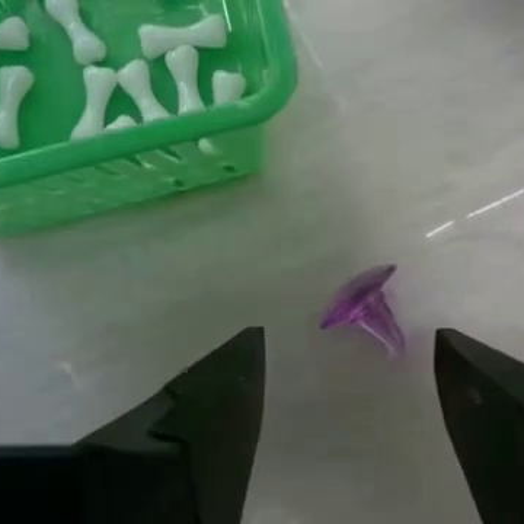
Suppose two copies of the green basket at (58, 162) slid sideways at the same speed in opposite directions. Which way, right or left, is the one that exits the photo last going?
Right.
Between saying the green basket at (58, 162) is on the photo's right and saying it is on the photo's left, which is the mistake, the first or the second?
The first.
